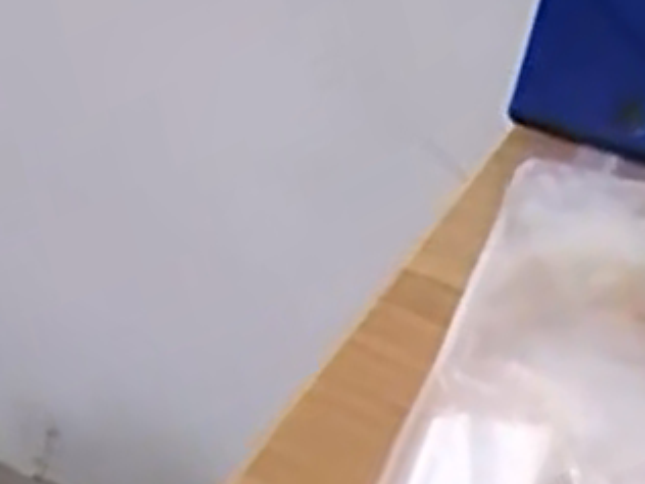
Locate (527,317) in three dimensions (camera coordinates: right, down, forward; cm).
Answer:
(7.1, 2.7, 54.9)

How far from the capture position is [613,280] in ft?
1.859

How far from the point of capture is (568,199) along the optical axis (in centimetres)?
61.6

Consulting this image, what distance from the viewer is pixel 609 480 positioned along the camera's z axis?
486mm

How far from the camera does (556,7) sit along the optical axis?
71.2 cm

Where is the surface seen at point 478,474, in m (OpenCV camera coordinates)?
(0.050, 0.075, 0.503)

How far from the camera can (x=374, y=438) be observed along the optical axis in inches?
21.06

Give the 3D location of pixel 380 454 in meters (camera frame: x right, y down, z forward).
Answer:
(0.019, 0.072, 0.527)

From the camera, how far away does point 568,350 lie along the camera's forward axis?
535mm

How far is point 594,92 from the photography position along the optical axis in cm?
71.0

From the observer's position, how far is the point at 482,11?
51.12 inches

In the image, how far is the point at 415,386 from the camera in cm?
55.0
